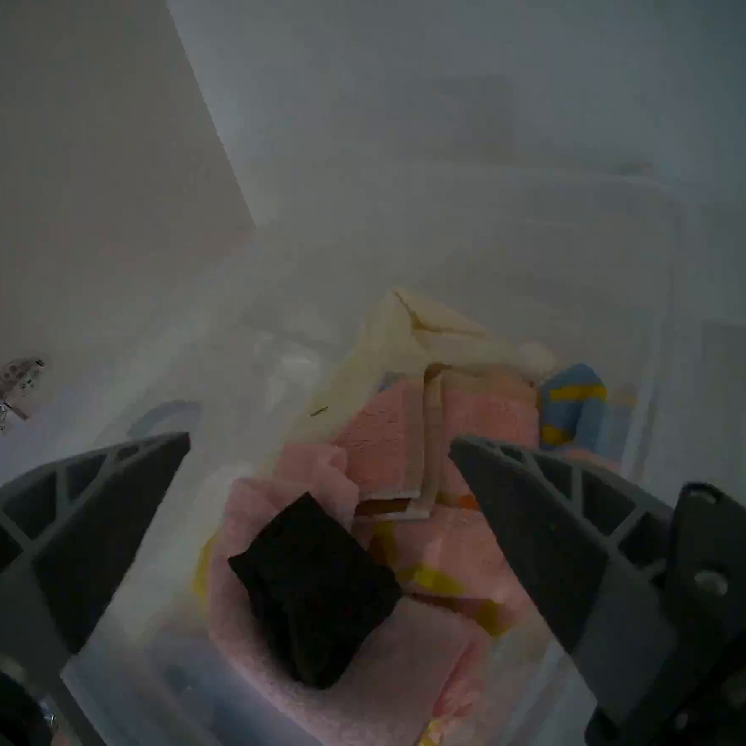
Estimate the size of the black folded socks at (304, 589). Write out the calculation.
True size ~ 8.9 cm
Endpoints: (252, 540), (362, 643)
Apparent size = sqrt((362 - 252)**2 + (643 - 540)**2) = 151 px
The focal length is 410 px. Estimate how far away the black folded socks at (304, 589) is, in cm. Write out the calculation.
Depth = focal length * true size / apparent size = 410 * 8.9 / 151 = 24.2 cm
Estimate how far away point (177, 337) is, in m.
0.633
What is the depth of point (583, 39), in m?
0.321
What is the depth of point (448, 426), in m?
0.315
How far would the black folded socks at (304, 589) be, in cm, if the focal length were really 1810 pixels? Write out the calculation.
Depth = focal length * true size / apparent size = 1810 * 8.9 / 151 = 106.7 cm
